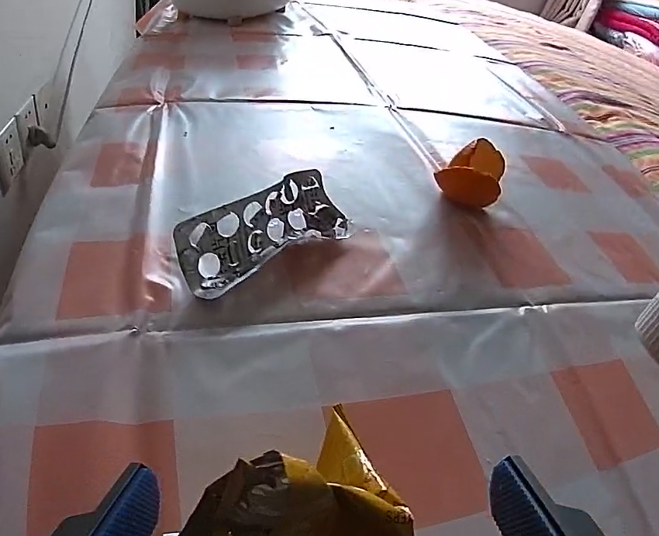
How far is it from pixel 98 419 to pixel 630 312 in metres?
0.29

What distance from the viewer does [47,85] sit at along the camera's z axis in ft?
2.28

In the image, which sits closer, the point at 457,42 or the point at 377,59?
the point at 377,59

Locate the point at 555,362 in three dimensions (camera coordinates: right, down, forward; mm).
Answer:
(112, 44, 213)

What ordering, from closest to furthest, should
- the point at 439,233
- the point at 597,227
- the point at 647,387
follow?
the point at 647,387 < the point at 439,233 < the point at 597,227

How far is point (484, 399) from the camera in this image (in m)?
0.19

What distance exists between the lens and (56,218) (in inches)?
9.47

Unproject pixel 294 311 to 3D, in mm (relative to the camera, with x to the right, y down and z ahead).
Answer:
(-16, 19, 212)

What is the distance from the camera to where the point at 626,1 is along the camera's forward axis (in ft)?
6.86

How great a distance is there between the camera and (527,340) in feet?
0.73

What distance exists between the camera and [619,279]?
27.9 cm

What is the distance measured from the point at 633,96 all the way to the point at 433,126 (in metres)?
0.63

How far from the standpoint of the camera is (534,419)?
18.6 centimetres

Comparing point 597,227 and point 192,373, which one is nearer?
point 192,373

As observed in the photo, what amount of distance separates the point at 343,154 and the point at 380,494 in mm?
261

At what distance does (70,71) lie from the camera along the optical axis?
0.81 metres

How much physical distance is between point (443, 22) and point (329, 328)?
0.84 m
